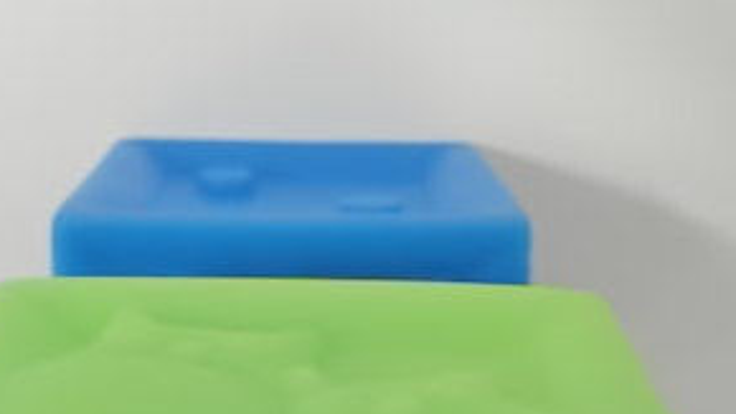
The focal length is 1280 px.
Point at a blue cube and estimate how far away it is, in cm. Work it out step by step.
Location: (409, 212)
Edges: (62, 205), (524, 214)
Apparent span = sqrt((524 - 62)^2 + (214 - 205)^2) = 462 px
Real span ≈ 5.2 cm
Depth = focal length * real span / apparent span = 1280 * 5.2 / 462 = 14.4 cm
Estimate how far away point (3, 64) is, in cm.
18.8
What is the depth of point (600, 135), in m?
0.19
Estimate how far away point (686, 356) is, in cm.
20.0
